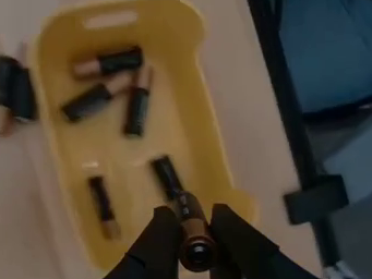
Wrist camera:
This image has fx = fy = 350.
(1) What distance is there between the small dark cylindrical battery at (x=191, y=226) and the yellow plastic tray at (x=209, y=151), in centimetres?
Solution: ~15.7cm
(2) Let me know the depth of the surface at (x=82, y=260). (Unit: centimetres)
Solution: ~22.4cm
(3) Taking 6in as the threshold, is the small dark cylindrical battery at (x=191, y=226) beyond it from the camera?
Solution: no
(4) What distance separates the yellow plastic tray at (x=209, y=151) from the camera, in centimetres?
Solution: ~24.6cm
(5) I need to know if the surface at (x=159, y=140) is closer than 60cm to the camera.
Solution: yes
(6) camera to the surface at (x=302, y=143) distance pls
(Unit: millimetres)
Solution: ~307mm
